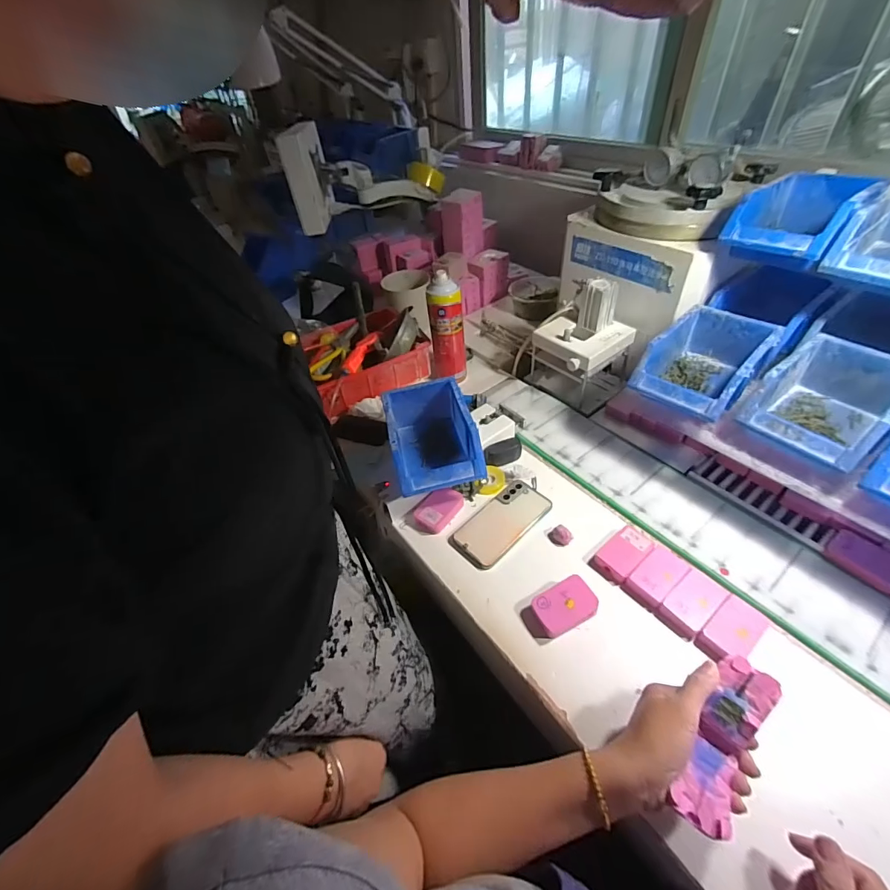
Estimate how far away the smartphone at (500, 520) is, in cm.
59.3
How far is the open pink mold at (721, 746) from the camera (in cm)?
34.5
